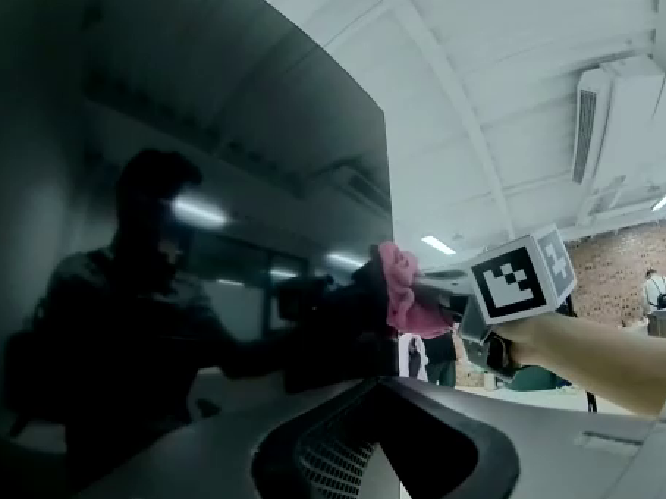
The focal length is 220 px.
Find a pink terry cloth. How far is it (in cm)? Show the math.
Location: (399, 266)
Edge pixels: (379, 246), (426, 338)
Span in pixels = sqrt((426 - 379)^2 + (338 - 246)^2) = 103 px
Actual span ≈ 13.4 cm
Depth = focal length * actual span / span in pixels = 220 * 13.4 / 103 = 28.6 cm
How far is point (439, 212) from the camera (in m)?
3.106
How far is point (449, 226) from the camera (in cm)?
357.3
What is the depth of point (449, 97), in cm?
135.9
